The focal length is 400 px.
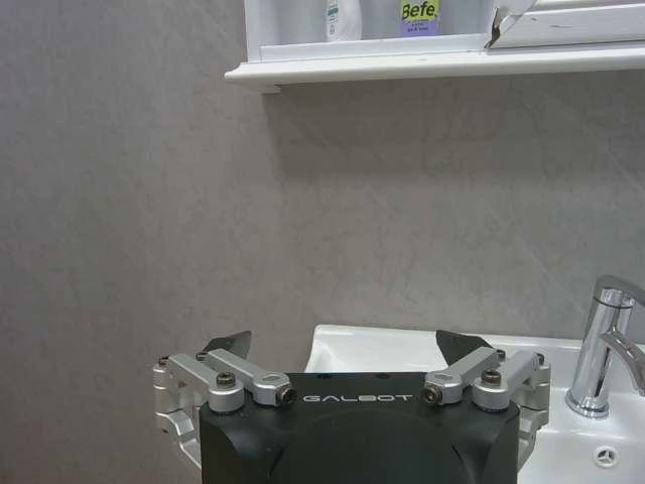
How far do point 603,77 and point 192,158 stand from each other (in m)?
0.577

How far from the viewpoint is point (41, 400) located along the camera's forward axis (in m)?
0.814

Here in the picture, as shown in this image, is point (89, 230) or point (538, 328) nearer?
point (538, 328)

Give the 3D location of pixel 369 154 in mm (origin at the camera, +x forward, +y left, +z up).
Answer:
(569, -64, 133)

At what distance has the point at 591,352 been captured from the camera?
506 mm

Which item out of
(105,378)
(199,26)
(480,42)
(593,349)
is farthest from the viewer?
(105,378)

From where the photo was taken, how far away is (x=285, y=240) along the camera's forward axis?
62.8 centimetres

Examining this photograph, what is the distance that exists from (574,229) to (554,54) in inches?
10.00

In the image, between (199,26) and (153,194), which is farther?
(153,194)

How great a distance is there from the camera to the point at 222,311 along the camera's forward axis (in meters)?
0.685

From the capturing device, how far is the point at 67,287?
72.9 centimetres

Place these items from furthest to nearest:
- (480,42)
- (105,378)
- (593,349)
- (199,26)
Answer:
(105,378), (199,26), (593,349), (480,42)

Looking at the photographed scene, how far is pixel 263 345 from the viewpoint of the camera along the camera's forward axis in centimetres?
68.8

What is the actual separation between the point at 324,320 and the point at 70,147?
0.513m

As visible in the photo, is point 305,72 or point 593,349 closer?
point 305,72

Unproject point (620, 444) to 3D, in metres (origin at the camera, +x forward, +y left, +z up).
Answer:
(0.491, -0.371, -0.248)

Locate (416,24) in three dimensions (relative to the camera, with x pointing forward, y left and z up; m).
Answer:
(0.436, -0.102, 0.248)

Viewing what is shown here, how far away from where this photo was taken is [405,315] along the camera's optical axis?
0.625m

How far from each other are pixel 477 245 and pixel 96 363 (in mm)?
735

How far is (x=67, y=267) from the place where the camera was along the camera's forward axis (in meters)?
0.717

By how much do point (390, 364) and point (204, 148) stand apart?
44.0 cm

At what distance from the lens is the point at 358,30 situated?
463 millimetres

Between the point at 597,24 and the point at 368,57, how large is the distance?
226mm
